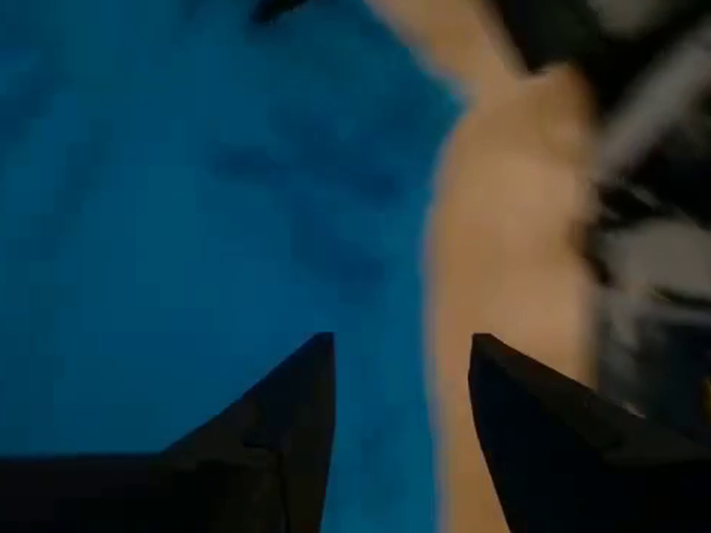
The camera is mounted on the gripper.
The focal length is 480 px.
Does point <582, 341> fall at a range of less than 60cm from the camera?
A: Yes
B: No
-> A
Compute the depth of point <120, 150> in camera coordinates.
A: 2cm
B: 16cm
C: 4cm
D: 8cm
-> B
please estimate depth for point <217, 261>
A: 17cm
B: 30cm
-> A
